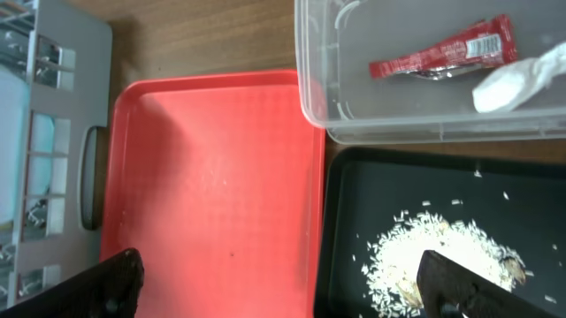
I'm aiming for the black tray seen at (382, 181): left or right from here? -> Looks like right.
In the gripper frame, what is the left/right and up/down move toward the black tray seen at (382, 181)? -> The gripper should go 0.106 meters to the right and 0.077 meters down.
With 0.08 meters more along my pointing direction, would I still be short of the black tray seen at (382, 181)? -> yes
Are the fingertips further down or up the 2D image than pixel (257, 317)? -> The fingertips are further up in the 2D image.
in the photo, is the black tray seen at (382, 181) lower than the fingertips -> No.
